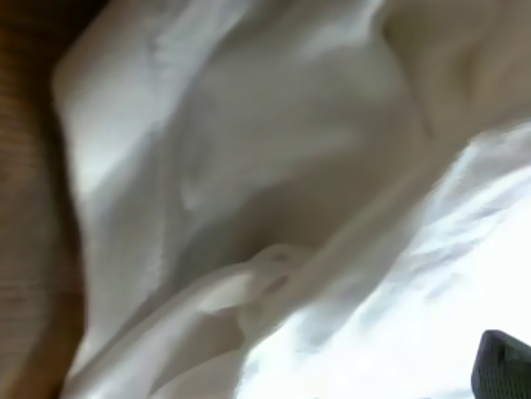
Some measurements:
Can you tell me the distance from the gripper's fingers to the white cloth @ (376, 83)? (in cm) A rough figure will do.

6 cm.

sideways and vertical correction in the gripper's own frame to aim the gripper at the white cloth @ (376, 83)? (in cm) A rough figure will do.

Right by 3 cm, up by 5 cm.

